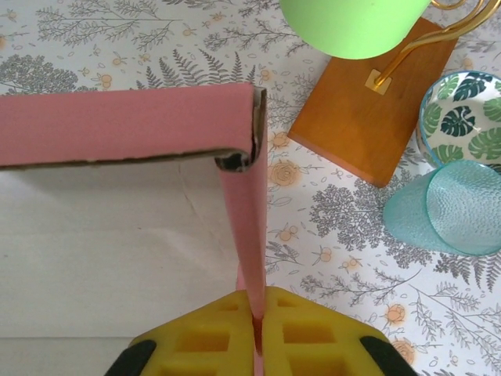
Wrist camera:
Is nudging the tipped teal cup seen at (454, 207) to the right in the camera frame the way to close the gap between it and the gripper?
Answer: no
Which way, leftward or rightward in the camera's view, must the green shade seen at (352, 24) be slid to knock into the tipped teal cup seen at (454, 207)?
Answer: rightward
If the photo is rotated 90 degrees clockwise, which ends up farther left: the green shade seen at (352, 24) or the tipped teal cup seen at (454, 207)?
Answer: the tipped teal cup
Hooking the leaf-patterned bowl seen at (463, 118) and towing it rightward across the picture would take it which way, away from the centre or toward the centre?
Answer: away from the centre
